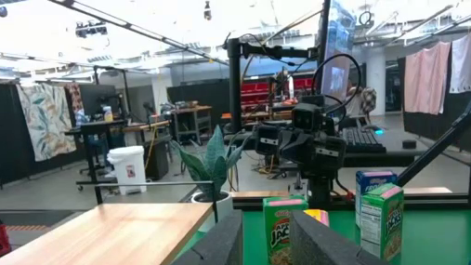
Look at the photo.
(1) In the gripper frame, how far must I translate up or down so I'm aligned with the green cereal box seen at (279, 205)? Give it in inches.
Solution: Down: 6.6 inches.
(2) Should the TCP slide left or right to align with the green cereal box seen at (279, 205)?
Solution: Right.
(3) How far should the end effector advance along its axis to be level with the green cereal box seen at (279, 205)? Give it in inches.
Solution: 13.8 inches.
